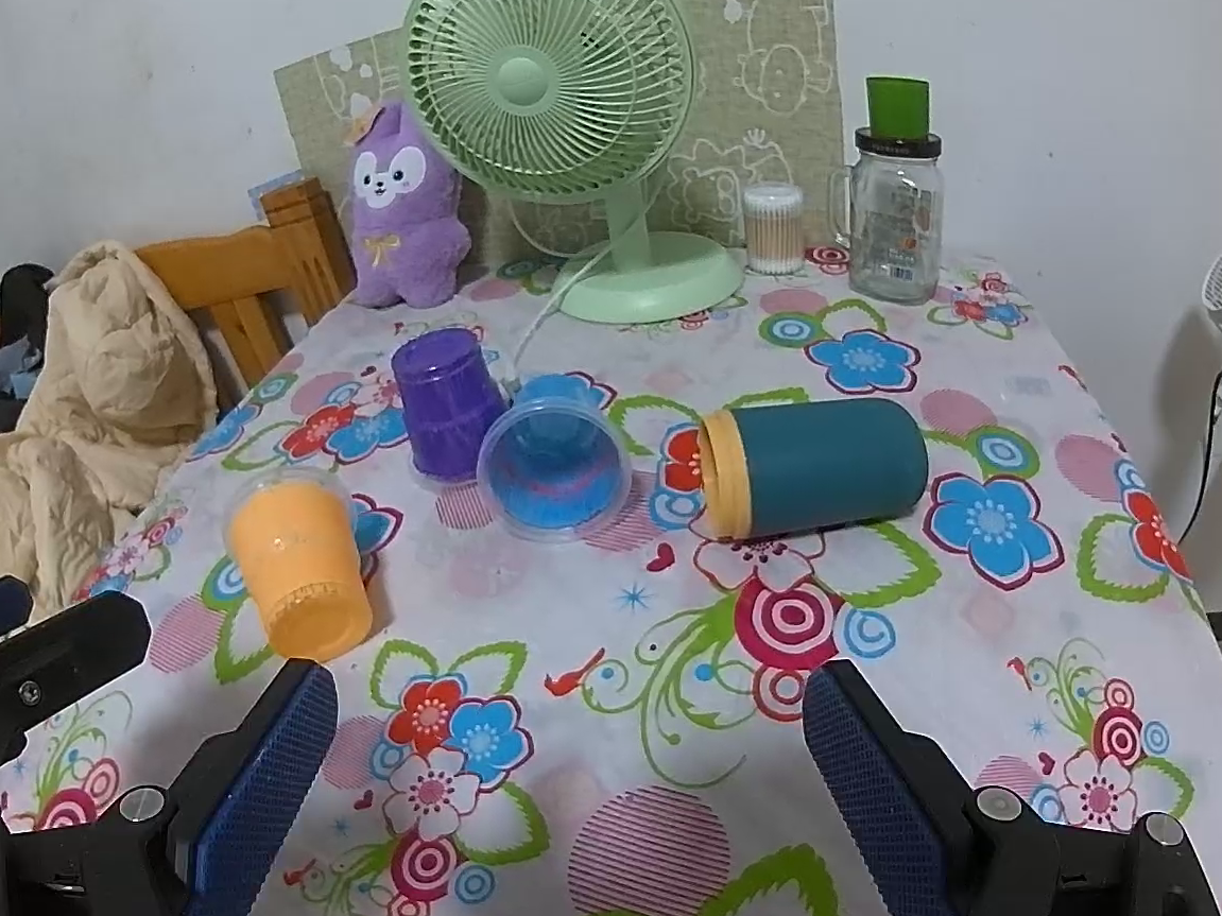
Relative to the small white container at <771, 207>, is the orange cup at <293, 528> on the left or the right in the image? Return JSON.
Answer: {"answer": "left"}
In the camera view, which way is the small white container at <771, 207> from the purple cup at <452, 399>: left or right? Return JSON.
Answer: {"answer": "right"}
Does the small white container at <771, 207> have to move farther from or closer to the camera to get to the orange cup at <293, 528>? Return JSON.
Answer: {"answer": "closer"}
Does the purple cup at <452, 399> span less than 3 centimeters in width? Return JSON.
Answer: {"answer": false}
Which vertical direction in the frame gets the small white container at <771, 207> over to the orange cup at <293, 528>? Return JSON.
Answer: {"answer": "down"}
